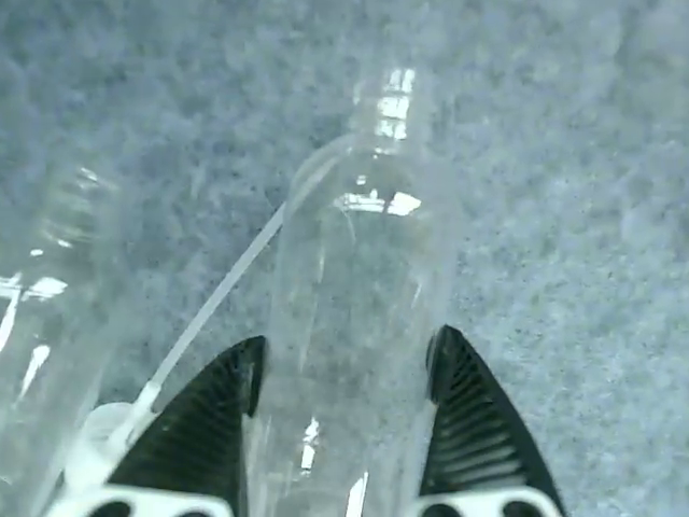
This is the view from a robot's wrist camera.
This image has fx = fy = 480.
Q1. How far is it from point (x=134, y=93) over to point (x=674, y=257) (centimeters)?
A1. 15.2

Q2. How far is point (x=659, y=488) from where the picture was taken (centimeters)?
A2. 16.0

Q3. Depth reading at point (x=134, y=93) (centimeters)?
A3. 12.2

